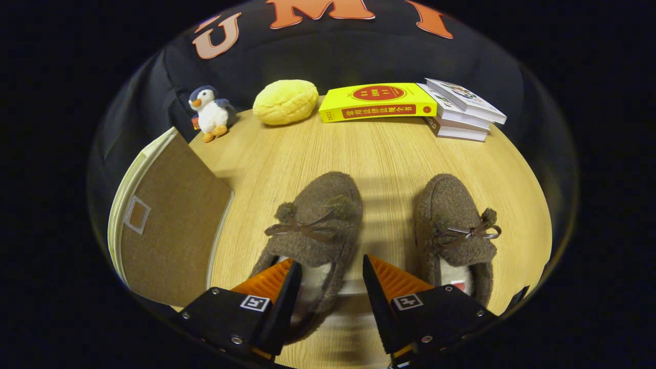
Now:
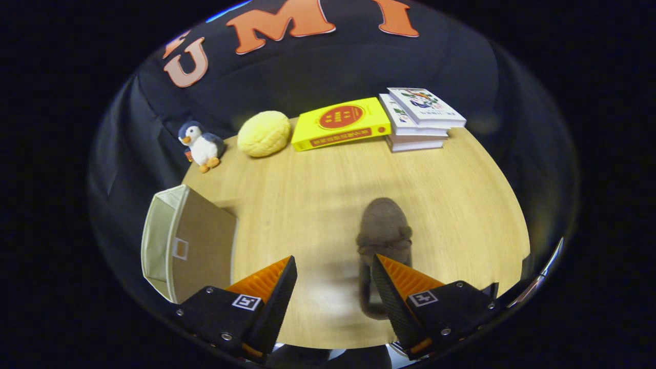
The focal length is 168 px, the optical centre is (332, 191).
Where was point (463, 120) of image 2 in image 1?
[504, 116]
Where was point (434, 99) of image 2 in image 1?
[473, 95]
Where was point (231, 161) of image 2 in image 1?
[241, 130]
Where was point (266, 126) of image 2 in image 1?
[291, 89]
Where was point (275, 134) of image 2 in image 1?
[301, 98]
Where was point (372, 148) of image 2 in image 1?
[413, 129]
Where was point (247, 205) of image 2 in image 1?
[249, 175]
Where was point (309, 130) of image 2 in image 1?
[341, 101]
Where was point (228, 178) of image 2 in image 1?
[233, 146]
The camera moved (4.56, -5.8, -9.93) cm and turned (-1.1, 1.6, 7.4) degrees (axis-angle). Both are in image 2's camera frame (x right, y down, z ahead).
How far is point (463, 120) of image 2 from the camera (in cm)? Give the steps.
Match in image 1: (504, 116)
Lens distortion: too large to triangulate
Estimated depth ≈ 30.6 cm
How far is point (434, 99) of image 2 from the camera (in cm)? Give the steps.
Match in image 1: (473, 95)
Lens distortion: too large to triangulate
Estimated depth ≈ 37.4 cm
